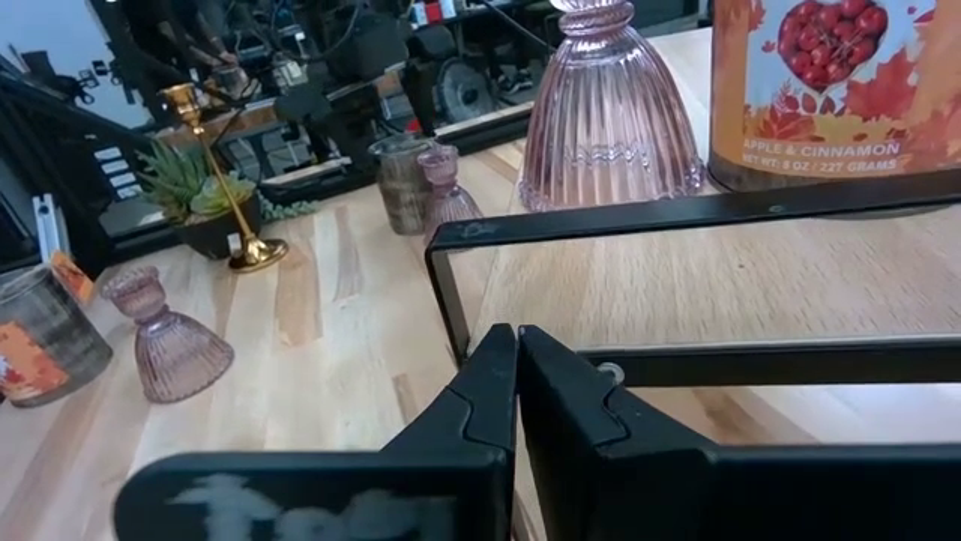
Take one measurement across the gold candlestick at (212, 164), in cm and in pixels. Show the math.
True size ≈ 19.5 cm
Endpoints: (174, 88), (264, 267)
Size in pixels = √((264 - 174)² + (267 - 88)²) = 200 px
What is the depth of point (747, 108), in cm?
14.2
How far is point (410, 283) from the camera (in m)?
0.447
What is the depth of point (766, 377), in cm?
10.8
